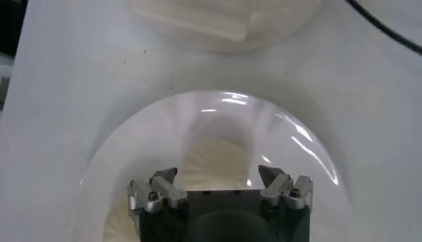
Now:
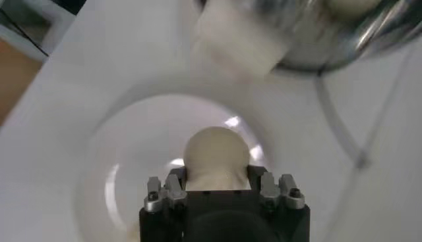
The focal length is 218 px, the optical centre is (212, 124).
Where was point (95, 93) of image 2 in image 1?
[68, 139]
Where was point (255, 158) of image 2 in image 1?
[301, 143]
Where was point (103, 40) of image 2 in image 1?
[55, 73]
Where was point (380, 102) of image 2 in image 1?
out of view
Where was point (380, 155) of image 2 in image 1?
out of view
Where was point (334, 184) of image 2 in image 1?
out of view
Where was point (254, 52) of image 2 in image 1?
out of view
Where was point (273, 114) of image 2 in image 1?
[301, 77]
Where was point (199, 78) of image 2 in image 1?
[186, 70]
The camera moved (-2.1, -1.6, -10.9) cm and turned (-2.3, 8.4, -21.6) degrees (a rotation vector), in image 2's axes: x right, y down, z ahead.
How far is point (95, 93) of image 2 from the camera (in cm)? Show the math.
Same point in image 1: (68, 139)
Lens distortion: small
Without the rotation = (68, 139) rotated by (2.3, -8.4, 21.6) degrees = (24, 65)
Disparity in x = 24 - 95 = -71 px
Pixels from centre = 24 - 212 = -188 px
Depth = (focal length · move right - pixels from centre · move ahead) / disparity = (218 · (-2.1) - (-188) · (-10.9)) / (-71) = (-457.8 - 2049.2) / (-71) = -2507 / (-71) = 35.3 cm
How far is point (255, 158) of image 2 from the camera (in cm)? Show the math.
Same point in image 1: (301, 143)
Lens distortion: small
Without the rotation = (301, 143) rotated by (2.3, -8.4, 21.6) degrees = (255, 158)
Disparity in x = 255 - 255 = 0 px, too small to triangulate
Depth ≈ 38.7 cm
